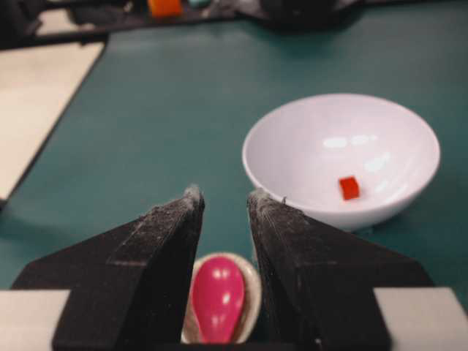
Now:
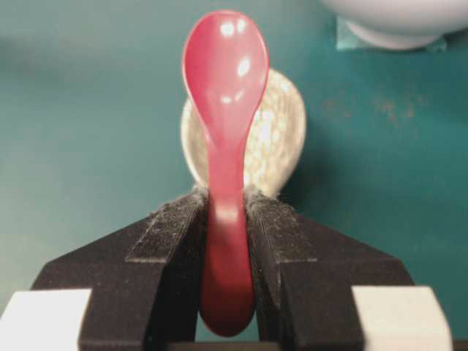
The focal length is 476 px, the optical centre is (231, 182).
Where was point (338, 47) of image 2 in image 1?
hidden
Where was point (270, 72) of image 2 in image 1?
[239, 257]
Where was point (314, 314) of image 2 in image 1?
on the gripper
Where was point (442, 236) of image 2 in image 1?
out of view
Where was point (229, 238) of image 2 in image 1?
out of view
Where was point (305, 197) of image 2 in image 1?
out of view
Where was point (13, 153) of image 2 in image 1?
hidden
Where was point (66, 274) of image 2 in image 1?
on the gripper
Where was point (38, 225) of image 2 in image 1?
out of view
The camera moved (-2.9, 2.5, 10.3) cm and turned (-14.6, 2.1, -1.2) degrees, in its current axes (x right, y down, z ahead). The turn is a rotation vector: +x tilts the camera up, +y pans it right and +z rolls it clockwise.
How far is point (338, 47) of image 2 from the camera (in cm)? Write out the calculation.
In image 1: hidden, so can't triangulate
Estimated depth ~ 30.7 cm
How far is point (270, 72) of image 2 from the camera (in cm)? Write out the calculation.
In image 1: (239, 257)
Lens distortion: small
Without the rotation = (239, 257) rotated by (14.6, -2.1, 1.2) degrees = (221, 135)
Shift in y = 135 - 72 = 63 px
Pixels from centre = 135 - 182 = -47 px
Depth = (focal length * move down - pixels from centre * move ahead) / shift = (476 * 2.5 - (-47) * 10.3) / 63 = (1190 - (-484.1)) / 63 = 1674.1 / 63 = 26.6 cm
